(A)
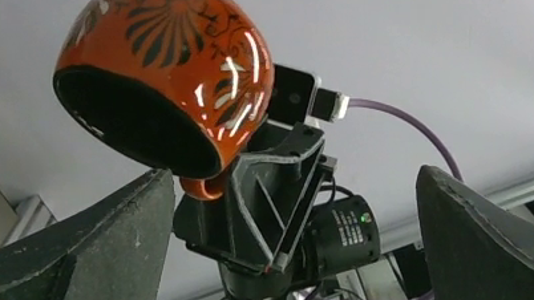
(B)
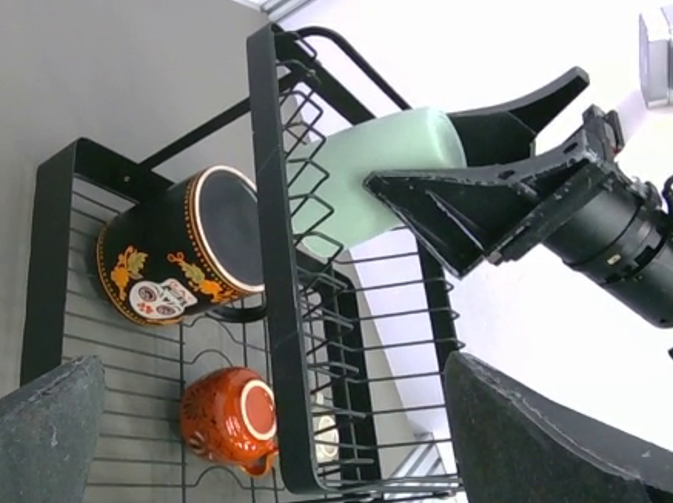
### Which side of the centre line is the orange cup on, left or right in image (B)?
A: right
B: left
B

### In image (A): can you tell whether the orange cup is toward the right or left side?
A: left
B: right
A

